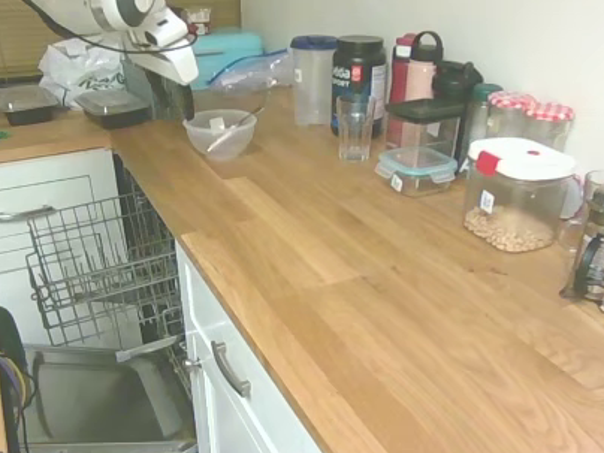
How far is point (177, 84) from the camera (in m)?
1.110
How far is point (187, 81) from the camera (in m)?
1.068
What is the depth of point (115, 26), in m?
0.941
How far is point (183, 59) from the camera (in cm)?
104.4
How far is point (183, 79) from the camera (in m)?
1.063
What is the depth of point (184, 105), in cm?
114.4
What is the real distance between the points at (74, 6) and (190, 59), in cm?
21.1
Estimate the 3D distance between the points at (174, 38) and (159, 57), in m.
0.076
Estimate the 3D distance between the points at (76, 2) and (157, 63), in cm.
20.2
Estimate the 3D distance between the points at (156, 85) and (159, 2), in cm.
19.6
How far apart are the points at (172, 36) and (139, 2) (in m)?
0.093
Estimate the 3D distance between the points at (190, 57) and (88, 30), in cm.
17.8
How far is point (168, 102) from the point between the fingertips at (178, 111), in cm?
4.0
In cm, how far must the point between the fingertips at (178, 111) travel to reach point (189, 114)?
5.2
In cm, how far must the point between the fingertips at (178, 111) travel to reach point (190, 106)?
5.9
